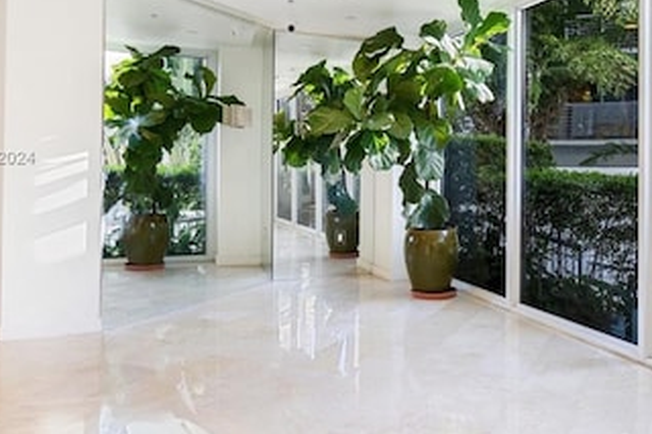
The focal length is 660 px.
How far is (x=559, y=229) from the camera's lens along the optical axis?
5.13m

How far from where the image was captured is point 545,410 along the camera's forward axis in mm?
3429

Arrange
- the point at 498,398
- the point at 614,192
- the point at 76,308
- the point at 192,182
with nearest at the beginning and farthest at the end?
the point at 498,398
the point at 614,192
the point at 76,308
the point at 192,182

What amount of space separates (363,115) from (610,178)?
2350mm

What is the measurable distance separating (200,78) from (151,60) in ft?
1.68

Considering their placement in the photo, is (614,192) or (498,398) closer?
(498,398)

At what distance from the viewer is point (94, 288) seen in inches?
211

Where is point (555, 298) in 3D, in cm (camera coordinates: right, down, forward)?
(188, 67, 521)

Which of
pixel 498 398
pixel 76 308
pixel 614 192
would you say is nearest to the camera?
pixel 498 398

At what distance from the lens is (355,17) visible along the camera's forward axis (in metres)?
6.45

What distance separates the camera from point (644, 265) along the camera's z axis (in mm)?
4062

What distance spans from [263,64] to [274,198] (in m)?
1.43

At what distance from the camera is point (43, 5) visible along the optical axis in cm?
504

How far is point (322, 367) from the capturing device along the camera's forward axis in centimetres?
429

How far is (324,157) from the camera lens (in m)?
6.70

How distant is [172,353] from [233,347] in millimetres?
397

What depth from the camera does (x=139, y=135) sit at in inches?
242

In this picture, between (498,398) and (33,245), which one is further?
(33,245)

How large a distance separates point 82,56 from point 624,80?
399 cm

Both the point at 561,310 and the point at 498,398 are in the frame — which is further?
the point at 561,310

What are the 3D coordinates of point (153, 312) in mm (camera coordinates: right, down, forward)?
(-1409, 785, 5921)

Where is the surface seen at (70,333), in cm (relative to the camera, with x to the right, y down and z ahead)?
(-185, 83, 530)

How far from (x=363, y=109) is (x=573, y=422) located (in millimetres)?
3494
